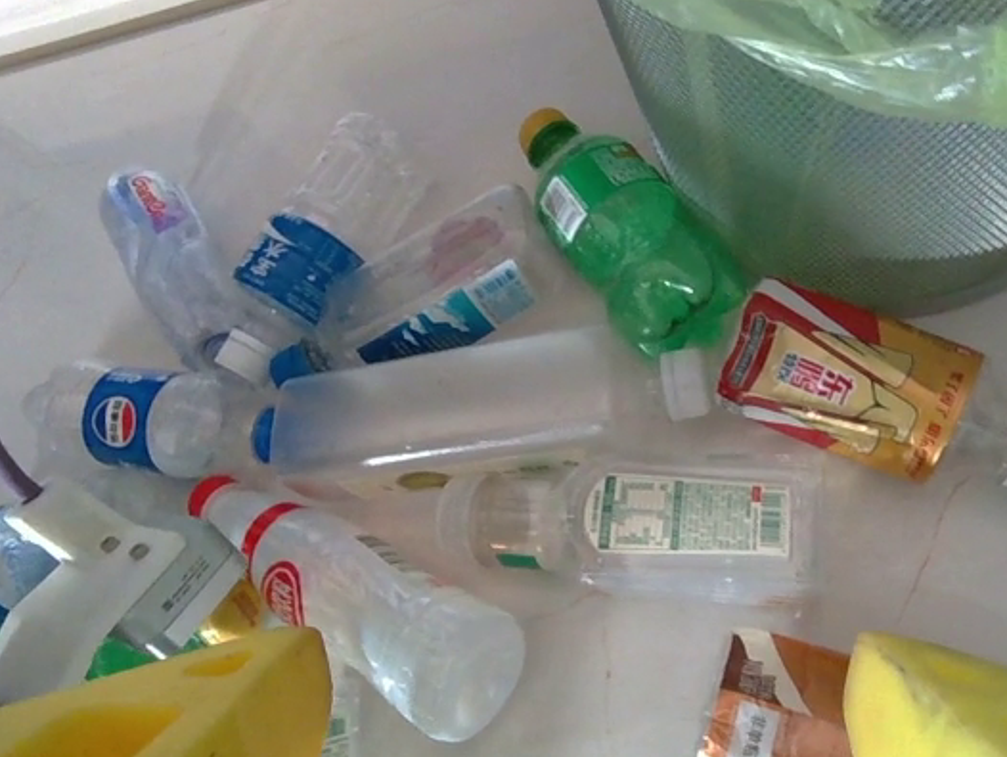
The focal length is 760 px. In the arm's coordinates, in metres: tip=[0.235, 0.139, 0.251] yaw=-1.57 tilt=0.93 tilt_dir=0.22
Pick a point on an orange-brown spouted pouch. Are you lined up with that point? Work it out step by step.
Orange-brown spouted pouch: at (789, 748)
Going straight down, the gripper lands at: (736, 715)
Error right in the picture ≈ 0.016 m
Error up in the picture ≈ -0.009 m
Picture right, in the arm's axes = (cos(yaw), sin(yaw)) = (cos(-1.57), sin(-1.57)) = (0.001, -1.000)
Picture up, in the arm's axes = (-sin(yaw), cos(yaw)) = (1.000, 0.001)
Move = error right * picture right + error up * picture up = 0.016 * (0.001, -1.000) + (-0.009) * (1.000, 0.001) = (-0.009, -0.016) m
New position = tip + move = (0.235, 0.139) + (-0.009, -0.016) = (0.226, 0.123) m
Distance to move = sqrt((-0.009)^2 + (-0.016)^2) = 0.018 m
Lined up (within 0.02 m)? 0.018 < 0.02, so yes
